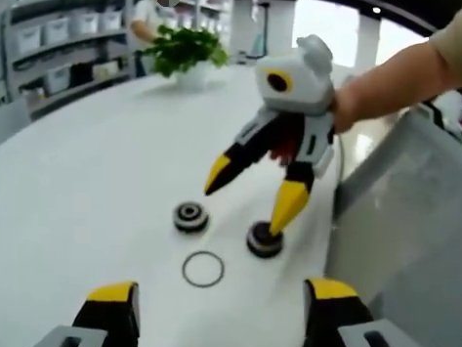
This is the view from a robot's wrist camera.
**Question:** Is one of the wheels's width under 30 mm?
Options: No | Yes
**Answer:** No

